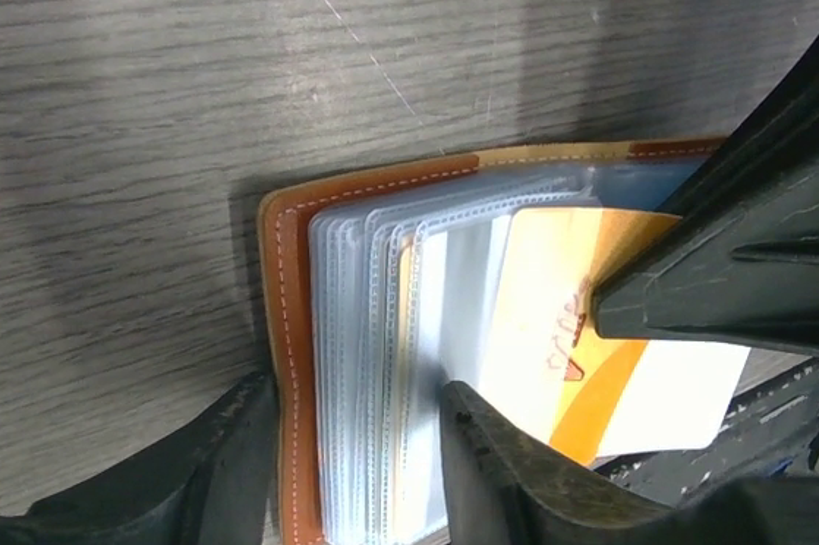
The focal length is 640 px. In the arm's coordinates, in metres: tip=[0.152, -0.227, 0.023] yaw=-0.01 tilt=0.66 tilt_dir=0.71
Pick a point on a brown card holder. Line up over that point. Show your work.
Brown card holder: pixel (293, 204)
Where the gripper would land: (353, 390)
Error right in the image ≈ -0.010 m
Error up in the image ≈ 0.046 m
Image right, in the arm's axes = (cos(yaw), sin(yaw)) = (cos(-0.01), sin(-0.01)) = (1.000, -0.010)
Image up, in the arm's axes = (-sin(yaw), cos(yaw)) = (0.010, 1.000)
Move = error right × image right + error up × image up = -0.010 × (1.000, -0.010) + 0.046 × (0.010, 1.000) = (-0.010, 0.046) m
Target = tip + move = (0.152, -0.227) + (-0.010, 0.046) = (0.142, -0.181) m
Distance to move = √((-0.010)² + 0.046²) = 0.047 m
Lined up to begin with (within 0.02 m)? 0.047 ≥ 0.02, so no
